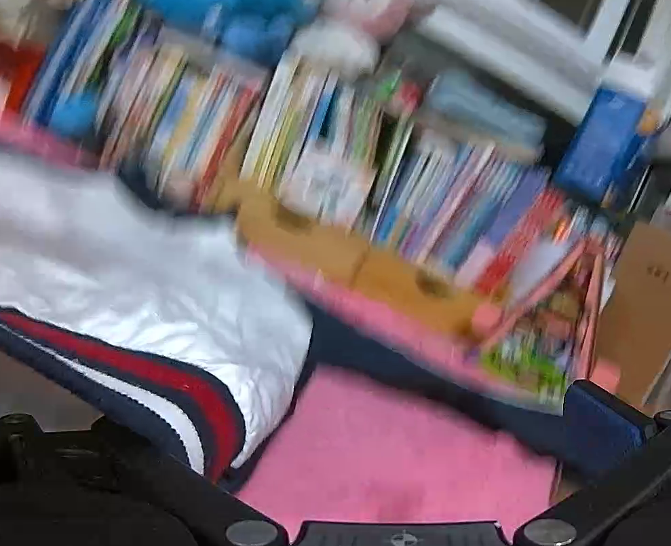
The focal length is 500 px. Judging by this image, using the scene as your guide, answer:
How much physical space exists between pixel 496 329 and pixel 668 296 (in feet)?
0.894

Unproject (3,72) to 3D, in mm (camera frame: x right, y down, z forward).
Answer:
(-553, -314, 651)

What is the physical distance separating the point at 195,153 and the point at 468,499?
64.8cm

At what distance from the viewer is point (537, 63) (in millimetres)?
909

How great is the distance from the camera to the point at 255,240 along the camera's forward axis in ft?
2.510

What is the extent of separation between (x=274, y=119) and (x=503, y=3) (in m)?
0.503

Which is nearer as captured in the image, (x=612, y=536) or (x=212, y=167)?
(x=612, y=536)

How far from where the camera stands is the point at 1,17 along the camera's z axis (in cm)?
58.3

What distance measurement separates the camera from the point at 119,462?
0.243 feet

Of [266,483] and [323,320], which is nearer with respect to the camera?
[266,483]

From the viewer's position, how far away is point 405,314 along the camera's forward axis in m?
0.798

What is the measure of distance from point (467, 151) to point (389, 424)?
1.771 feet

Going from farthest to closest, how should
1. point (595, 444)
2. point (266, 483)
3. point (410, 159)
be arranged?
point (410, 159) > point (266, 483) > point (595, 444)

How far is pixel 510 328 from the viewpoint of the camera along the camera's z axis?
0.666m

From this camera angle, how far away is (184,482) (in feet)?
0.228

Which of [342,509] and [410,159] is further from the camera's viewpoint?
[410,159]

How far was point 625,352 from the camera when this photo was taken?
657 mm

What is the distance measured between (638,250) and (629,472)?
0.791m

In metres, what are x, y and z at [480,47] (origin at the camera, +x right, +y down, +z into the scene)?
(0.275, -0.443, 0.899)

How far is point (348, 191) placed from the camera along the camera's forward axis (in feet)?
2.517

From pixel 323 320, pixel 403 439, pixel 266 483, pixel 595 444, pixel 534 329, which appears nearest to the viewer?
pixel 595 444

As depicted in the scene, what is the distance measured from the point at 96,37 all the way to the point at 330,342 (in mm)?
604

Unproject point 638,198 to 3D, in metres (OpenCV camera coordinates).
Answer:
(0.570, -0.141, 0.838)
